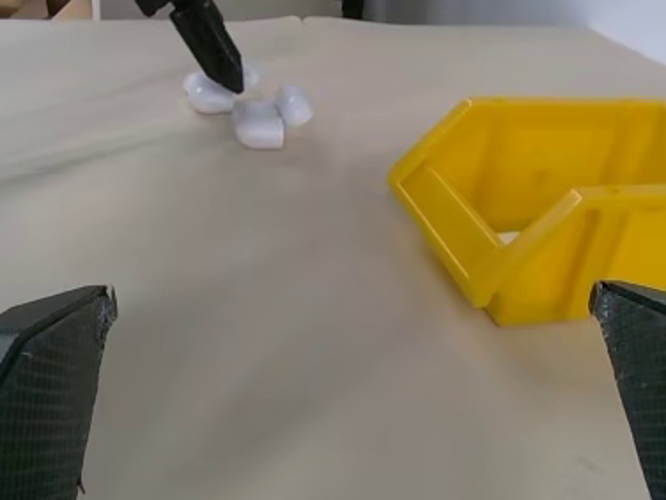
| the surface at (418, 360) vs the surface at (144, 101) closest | The surface at (418, 360). |
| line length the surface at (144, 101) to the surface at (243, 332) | 307 millimetres. |
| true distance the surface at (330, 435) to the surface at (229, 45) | 314 millimetres. |
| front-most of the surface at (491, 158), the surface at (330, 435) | The surface at (330, 435). |
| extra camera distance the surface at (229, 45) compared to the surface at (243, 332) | 164 millimetres. |
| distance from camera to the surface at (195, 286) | 356 millimetres. |
